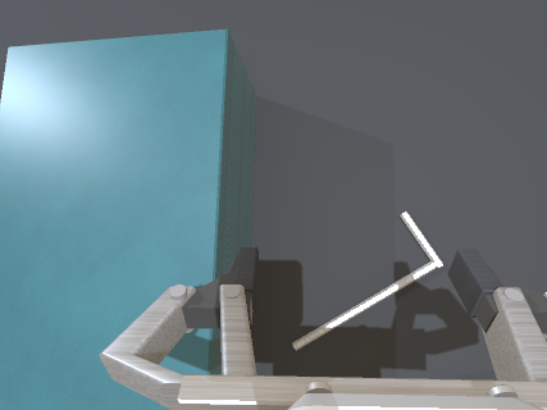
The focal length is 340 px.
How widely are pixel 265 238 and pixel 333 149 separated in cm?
6.2

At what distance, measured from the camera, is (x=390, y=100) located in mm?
189

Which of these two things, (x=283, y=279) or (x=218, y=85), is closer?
(x=218, y=85)

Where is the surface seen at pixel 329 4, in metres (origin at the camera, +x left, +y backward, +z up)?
(-0.033, -0.204, 0.118)

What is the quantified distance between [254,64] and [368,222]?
11.4cm

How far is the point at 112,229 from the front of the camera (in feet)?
0.453

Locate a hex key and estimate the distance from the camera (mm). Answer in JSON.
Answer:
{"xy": [383, 292], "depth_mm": 169}

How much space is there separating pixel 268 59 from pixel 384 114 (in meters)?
0.076

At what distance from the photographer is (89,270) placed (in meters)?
0.137

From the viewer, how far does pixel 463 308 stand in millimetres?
165

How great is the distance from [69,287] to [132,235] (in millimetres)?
34

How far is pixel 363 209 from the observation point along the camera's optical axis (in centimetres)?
18.1

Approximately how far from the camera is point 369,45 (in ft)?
0.644

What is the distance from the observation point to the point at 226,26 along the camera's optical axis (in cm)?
21.3

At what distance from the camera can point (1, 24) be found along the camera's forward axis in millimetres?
242

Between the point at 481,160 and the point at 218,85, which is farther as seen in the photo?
the point at 481,160

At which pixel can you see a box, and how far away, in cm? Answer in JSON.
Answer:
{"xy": [101, 242], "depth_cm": 13.8}

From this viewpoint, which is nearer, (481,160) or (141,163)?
(141,163)

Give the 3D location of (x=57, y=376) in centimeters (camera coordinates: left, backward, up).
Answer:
(8.5, -13.1, -6.7)
